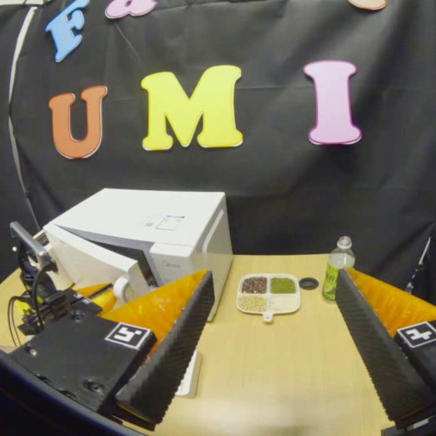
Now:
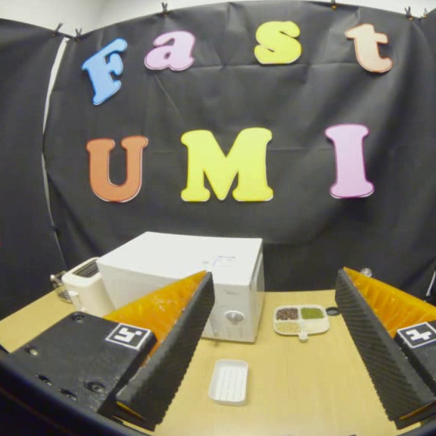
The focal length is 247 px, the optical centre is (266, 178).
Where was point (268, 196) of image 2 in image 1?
[237, 140]
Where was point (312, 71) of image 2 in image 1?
[290, 5]
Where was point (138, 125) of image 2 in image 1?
[98, 75]
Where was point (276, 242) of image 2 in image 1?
[246, 194]
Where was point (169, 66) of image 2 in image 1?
[130, 12]
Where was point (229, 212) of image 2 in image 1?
[194, 160]
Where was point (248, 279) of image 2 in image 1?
[192, 247]
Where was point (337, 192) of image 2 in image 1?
[318, 138]
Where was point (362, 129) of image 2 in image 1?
[348, 66]
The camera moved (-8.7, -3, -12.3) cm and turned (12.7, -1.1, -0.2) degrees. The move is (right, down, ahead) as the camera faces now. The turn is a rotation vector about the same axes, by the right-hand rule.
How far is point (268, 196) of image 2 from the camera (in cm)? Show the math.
Same point in image 1: (237, 140)
Lens distortion: too large to triangulate
Depth by eye ≈ 91.5 cm
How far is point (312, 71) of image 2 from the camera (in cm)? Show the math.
Same point in image 1: (290, 5)
Lens distortion: too large to triangulate
Depth by eye ≈ 89.8 cm
